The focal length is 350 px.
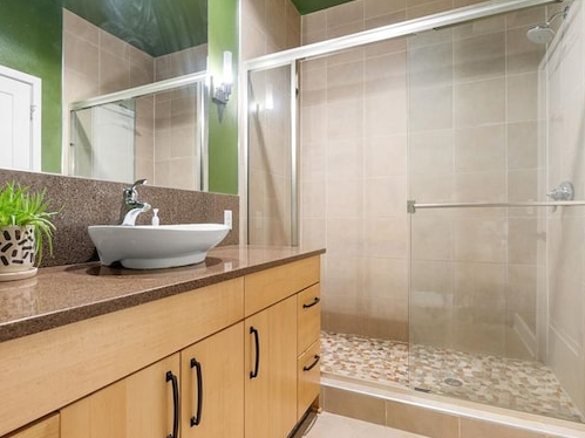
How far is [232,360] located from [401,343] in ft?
6.05

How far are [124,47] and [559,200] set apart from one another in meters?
2.06

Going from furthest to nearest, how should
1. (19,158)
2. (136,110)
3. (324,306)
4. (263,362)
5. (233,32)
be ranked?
(324,306)
(233,32)
(136,110)
(263,362)
(19,158)

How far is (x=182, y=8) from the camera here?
5.44 feet

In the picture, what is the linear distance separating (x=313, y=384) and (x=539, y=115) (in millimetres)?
1797

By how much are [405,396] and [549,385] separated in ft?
2.27

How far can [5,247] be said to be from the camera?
734 millimetres

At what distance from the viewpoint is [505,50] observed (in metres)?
1.91

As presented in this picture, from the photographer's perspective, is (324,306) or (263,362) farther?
(324,306)

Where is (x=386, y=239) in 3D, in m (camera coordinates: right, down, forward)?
(0.69, 0.15, 2.59)

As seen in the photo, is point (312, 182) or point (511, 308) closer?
point (511, 308)

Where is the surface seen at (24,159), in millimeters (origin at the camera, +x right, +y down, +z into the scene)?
(-743, -164, 938)

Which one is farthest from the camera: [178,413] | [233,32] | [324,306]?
[324,306]

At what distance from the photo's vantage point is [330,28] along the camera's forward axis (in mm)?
2807

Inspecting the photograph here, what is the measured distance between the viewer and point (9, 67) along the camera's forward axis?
913 millimetres

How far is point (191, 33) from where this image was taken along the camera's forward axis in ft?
5.59

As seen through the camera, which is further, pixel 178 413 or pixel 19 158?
pixel 19 158

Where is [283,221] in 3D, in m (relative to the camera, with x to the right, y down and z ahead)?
(-0.06, 0.02, 2.26)

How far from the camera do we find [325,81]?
2.78m

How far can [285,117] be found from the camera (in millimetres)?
2348

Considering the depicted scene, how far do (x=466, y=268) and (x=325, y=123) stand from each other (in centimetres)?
149

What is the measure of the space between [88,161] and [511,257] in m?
2.10

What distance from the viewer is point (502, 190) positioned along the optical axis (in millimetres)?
1906
